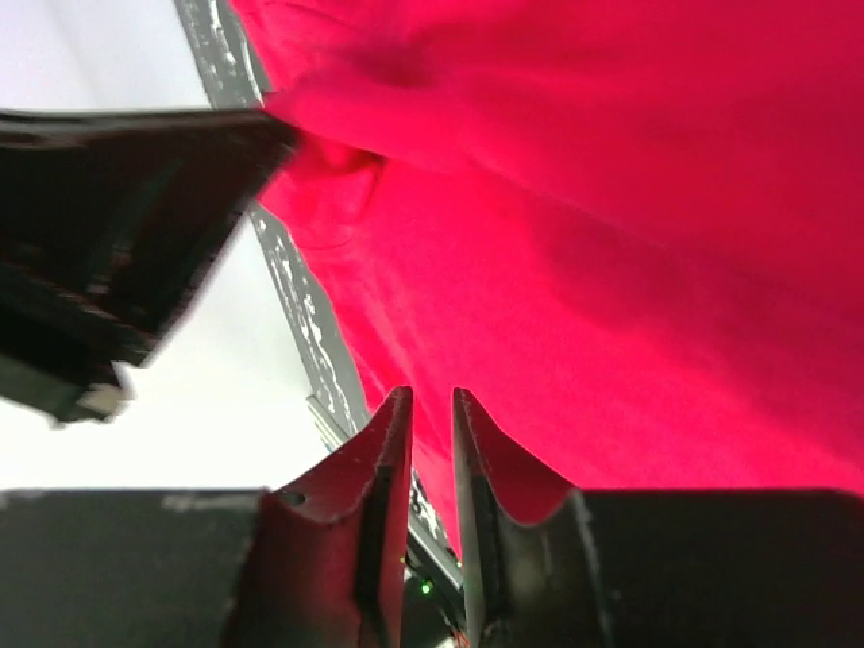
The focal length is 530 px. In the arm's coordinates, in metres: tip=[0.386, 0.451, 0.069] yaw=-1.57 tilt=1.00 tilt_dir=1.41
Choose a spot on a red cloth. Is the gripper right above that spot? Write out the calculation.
Red cloth: at (583, 249)
Where the gripper would land: (570, 327)
Gap right in the image ≈ -0.001 m
Gap up in the image ≈ 0.030 m
Image right, in the arm's axes = (cos(yaw), sin(yaw)) = (cos(-1.57), sin(-1.57)) = (0.001, -1.000)
Image up, in the arm's axes = (-sin(yaw), cos(yaw)) = (1.000, 0.001)
Move = gap right * image right + gap up * image up = -0.001 * (0.001, -1.000) + 0.030 * (1.000, 0.001) = (0.030, 0.001) m
Target = tip + move = (0.386, 0.451) + (0.030, 0.001) = (0.416, 0.452) m
Distance to move = sqrt(0.030^2 + 0.001^2) = 0.030 m
Lined up (within 0.02 m)? 0.030 >= 0.02, so no
